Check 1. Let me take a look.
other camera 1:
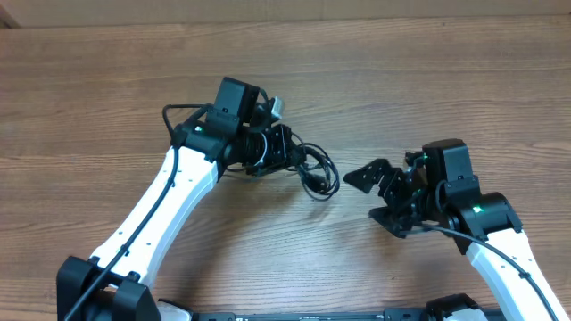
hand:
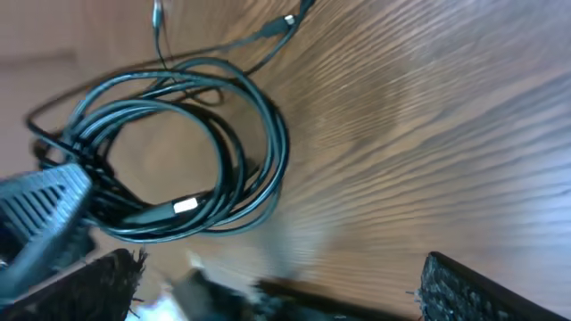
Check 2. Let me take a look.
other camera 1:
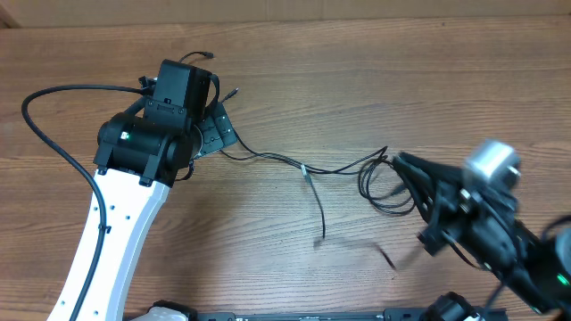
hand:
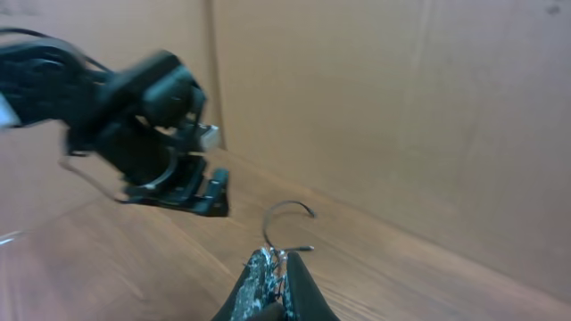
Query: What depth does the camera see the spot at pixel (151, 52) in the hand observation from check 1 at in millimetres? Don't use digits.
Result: four hundred seventy-six millimetres
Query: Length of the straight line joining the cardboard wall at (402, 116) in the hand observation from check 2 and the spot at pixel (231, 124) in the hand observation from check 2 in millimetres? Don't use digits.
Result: six hundred forty-eight millimetres
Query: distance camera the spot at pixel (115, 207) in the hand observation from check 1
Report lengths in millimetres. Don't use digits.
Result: one hundred seventy-seven millimetres
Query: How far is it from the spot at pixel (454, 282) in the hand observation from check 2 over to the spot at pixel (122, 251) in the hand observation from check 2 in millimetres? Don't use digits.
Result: seven hundred seventy-nine millimetres
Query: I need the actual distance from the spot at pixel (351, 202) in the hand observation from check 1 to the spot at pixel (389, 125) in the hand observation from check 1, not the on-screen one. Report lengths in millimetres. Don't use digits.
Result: one hundred millimetres
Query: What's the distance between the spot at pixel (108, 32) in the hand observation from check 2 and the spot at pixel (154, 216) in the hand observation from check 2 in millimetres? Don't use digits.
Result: five hundred thirty-eight millimetres
